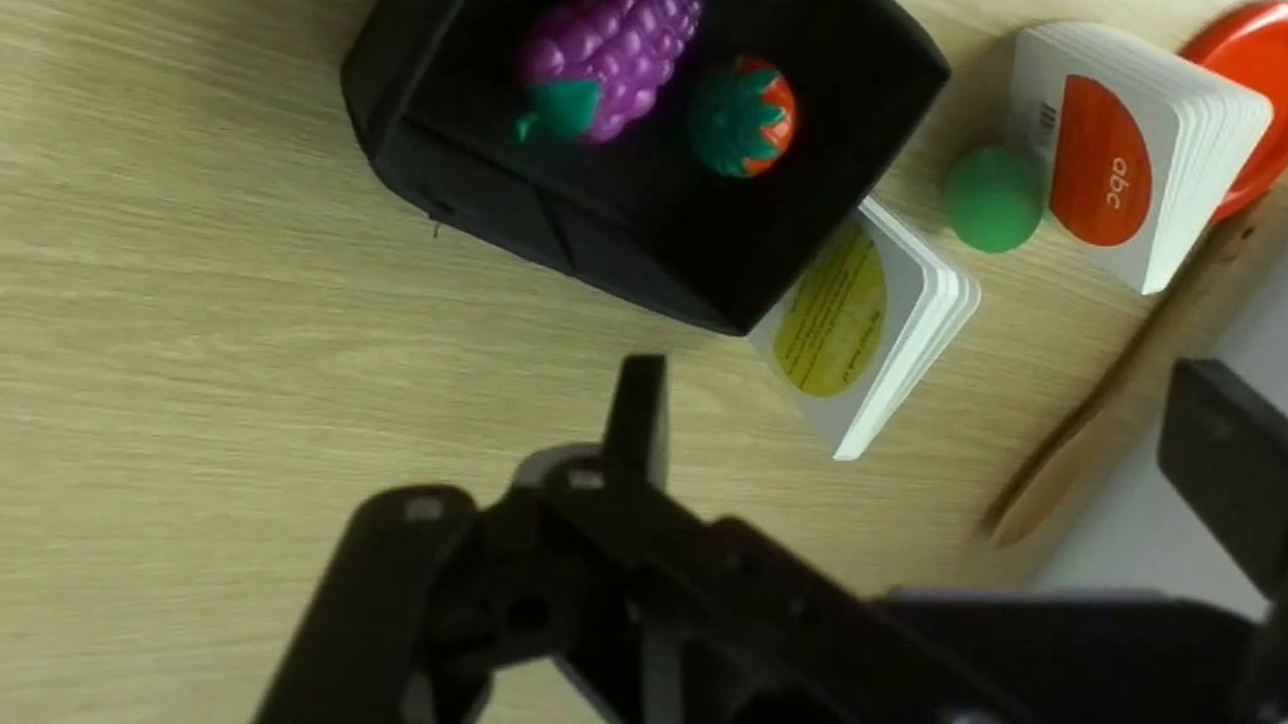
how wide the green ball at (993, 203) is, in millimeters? 47 mm.
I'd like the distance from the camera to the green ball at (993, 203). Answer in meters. 0.441 m.
